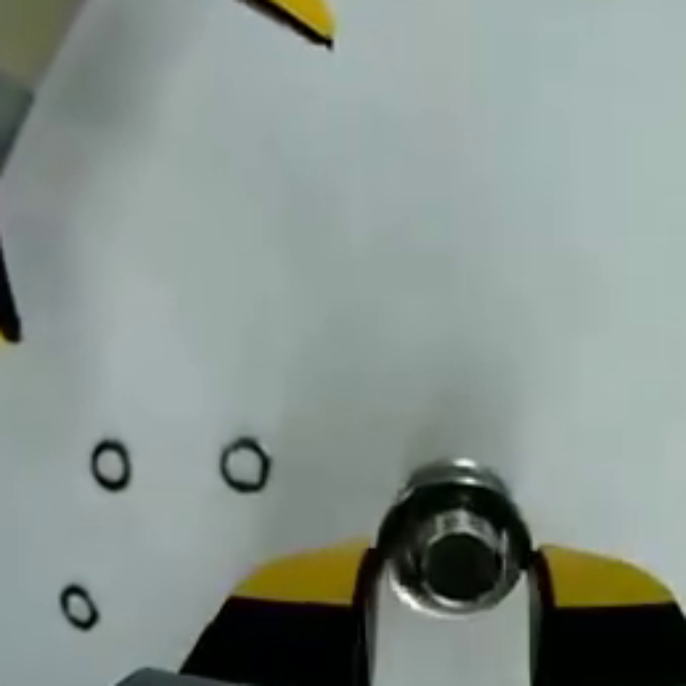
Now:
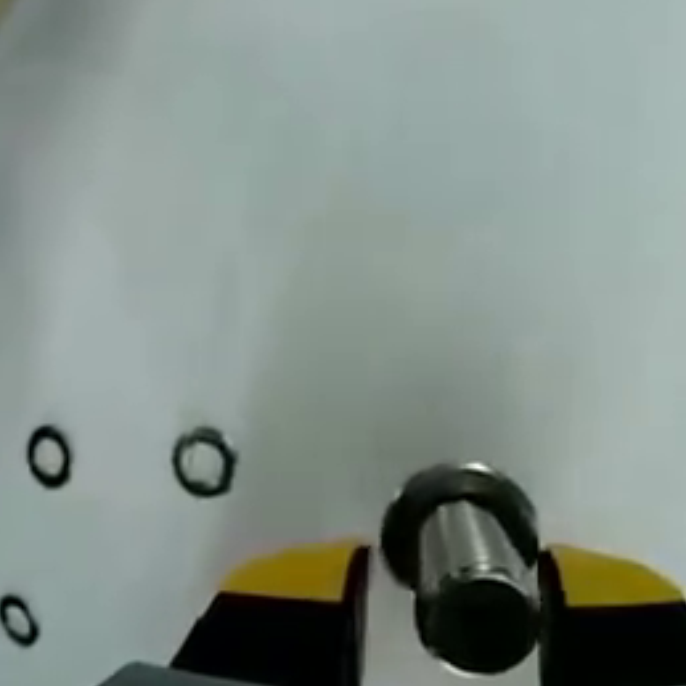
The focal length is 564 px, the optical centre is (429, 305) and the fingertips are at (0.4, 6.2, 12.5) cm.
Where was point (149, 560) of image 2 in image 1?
[199, 550]
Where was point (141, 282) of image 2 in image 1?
[187, 317]
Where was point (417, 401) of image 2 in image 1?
[425, 408]
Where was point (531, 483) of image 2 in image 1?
[519, 481]
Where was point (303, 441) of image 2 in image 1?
[327, 444]
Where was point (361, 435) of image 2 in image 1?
[378, 438]
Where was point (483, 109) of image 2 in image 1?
[474, 161]
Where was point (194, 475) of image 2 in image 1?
[238, 476]
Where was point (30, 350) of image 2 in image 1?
[87, 375]
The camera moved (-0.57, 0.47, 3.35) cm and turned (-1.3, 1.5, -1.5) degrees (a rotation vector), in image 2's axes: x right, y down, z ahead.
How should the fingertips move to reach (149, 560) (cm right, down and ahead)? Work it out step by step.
Same point in image 1: (199, 550)
Lens distortion: too large to triangulate
Depth by eye ≈ 13.2 cm
Right of the camera ≈ -7.8 cm
Down from the camera ≈ 7.1 cm
From the fingertips = (right, down, depth) - fingertips = (-7.8, 7.1, 13.2) - (0.4, 6.2, 12.5) = (-8.2, 0.9, 0.7) cm
Between the fingers? no
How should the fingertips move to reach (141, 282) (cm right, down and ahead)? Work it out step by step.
Same point in image 1: (187, 317)
Lens distortion: too large to triangulate
Depth by eye ≈ 14.5 cm
Right of the camera ≈ -8.2 cm
Down from the camera ≈ -0.7 cm
From the fingertips = (right, down, depth) - fingertips = (-8.2, -0.7, 14.5) - (0.4, 6.2, 12.5) = (-8.6, -6.9, 2.0) cm
Between the fingers? no
